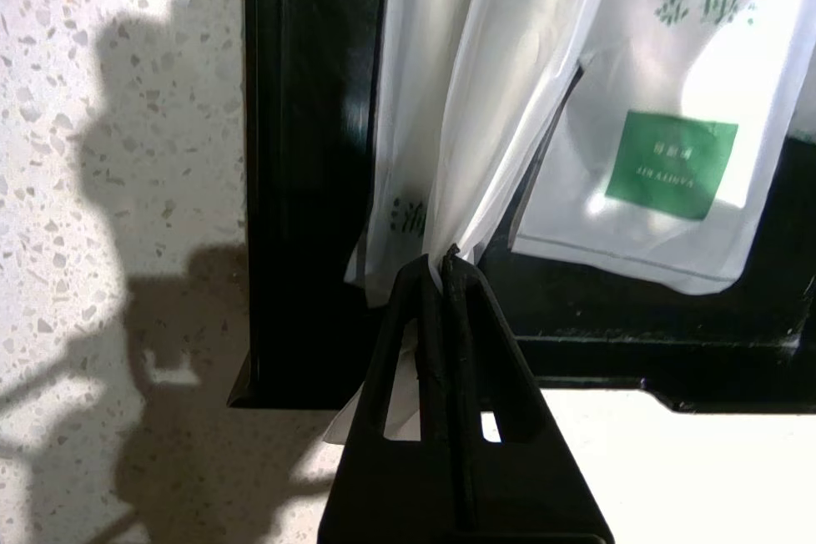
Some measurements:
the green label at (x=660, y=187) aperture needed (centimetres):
3.0
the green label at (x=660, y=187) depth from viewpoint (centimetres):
15.8
